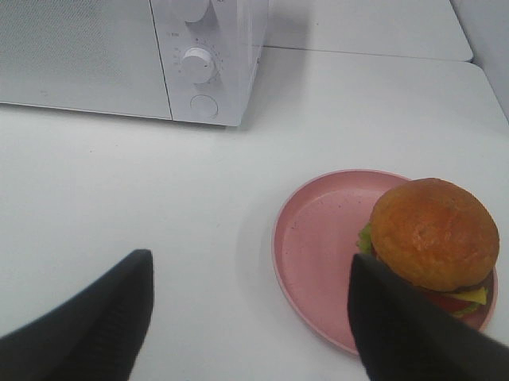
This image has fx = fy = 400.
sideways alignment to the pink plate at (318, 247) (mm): 65 right
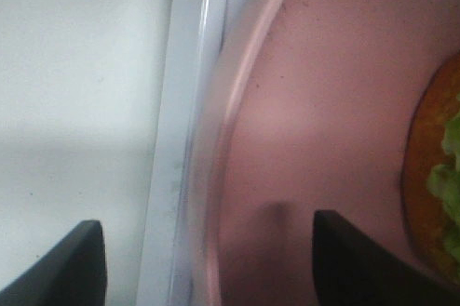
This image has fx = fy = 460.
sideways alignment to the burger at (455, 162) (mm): 72 right
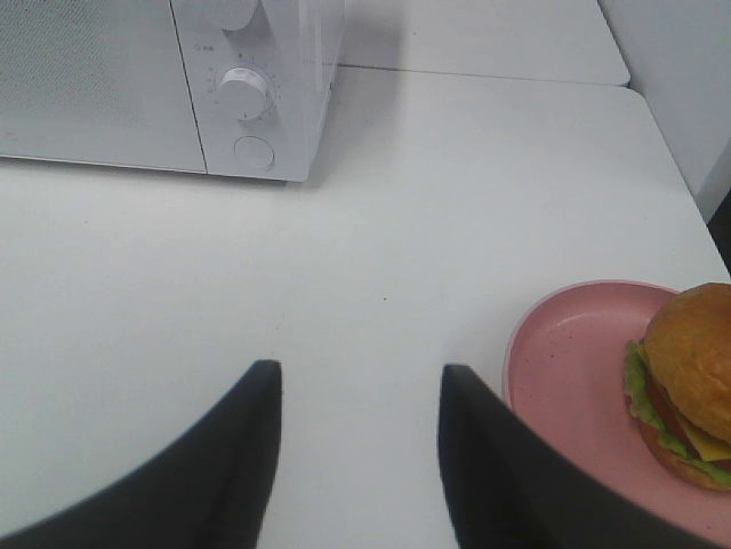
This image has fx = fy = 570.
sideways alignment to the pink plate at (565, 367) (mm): 135 right
